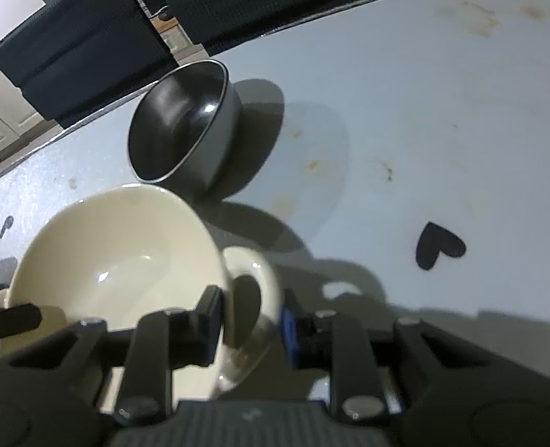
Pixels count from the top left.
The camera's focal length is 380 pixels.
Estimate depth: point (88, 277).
approximately 20.4cm
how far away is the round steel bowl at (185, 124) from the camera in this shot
approximately 28.2cm
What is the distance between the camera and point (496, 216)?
approximately 17.8cm
